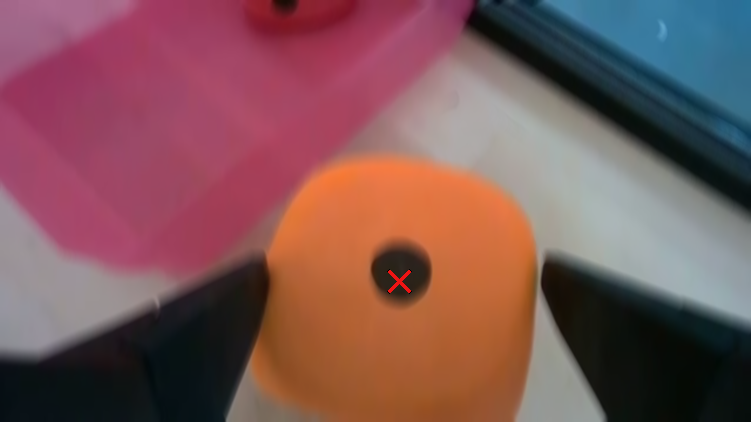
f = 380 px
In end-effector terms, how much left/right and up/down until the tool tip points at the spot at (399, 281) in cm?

I'd say 0.3 centimeters to the left and 0.3 centimeters down.

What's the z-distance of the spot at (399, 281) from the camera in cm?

I'd estimate 11.1 centimeters.

